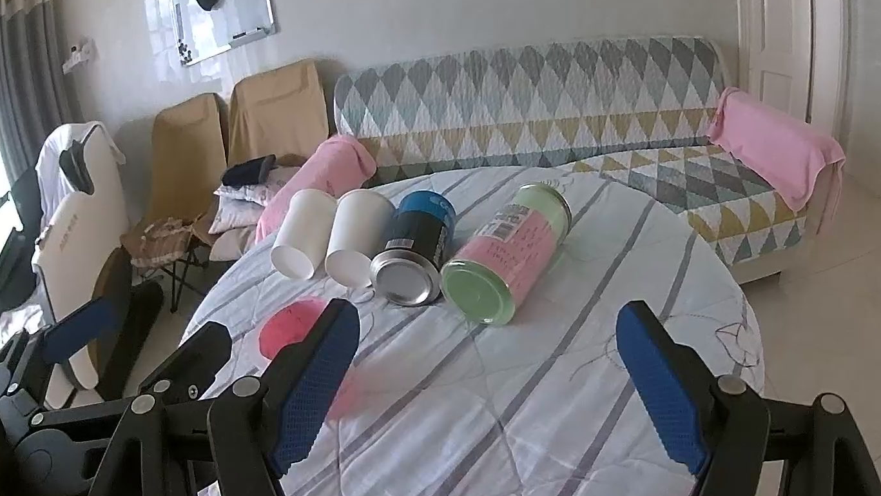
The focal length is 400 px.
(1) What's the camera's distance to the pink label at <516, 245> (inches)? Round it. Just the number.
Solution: 12
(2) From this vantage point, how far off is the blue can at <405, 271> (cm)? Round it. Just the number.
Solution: 32
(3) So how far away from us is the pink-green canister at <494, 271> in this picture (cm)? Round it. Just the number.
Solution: 28
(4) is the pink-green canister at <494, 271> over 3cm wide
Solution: yes
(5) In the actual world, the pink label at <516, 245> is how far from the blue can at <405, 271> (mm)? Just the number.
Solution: 95
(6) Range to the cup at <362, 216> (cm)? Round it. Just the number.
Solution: 38
